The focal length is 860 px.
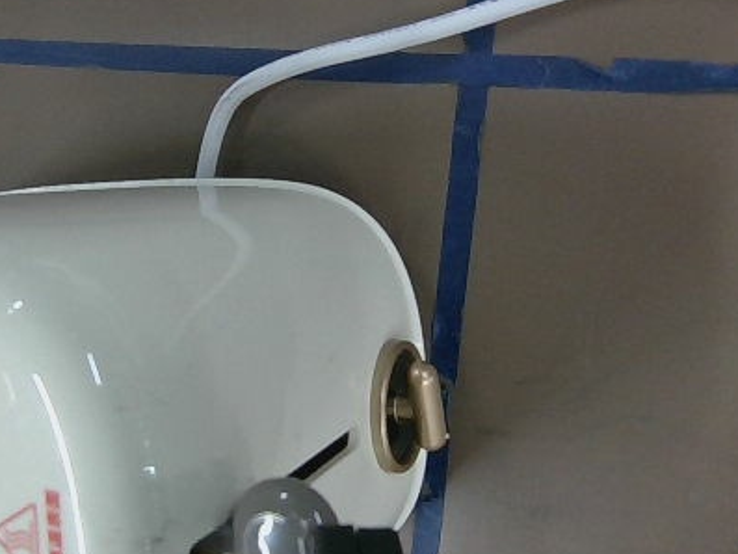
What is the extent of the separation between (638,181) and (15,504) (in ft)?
0.64

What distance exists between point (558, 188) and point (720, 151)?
0.153 feet

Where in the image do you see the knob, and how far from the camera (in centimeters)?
(285,540), 16.4 centimeters

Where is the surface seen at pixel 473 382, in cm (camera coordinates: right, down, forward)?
(3.5, 3.6, 29.5)

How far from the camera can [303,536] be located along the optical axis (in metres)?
0.16

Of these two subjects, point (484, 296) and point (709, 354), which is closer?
point (709, 354)

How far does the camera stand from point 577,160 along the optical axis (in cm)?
27.2

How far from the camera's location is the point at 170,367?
0.560ft

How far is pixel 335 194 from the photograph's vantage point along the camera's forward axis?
0.28 m

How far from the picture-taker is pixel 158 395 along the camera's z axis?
6.53 inches

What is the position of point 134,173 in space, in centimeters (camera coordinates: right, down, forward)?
(-9.3, -4.1, 33.5)

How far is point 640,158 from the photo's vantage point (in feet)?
0.87

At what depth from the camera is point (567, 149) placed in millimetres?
272

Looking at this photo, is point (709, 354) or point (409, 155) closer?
point (709, 354)

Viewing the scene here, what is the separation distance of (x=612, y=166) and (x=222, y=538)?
0.544 feet

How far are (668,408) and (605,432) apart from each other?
21 mm

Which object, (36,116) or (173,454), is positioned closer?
(173,454)

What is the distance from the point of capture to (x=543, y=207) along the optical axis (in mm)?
278
